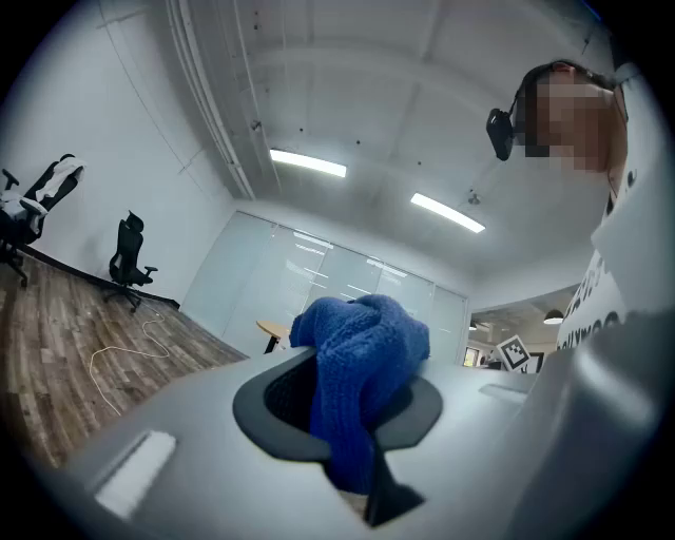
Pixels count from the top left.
Check whether the cloth at (364, 370) lies at a greater depth than the point at (228, 240). Yes or no?
=> no
the depth at the point at (355, 197)? Roughly is fine.
=> 11 feet
Is the point at (420, 240) less than 30 feet from the camera? Yes or no?
=> yes
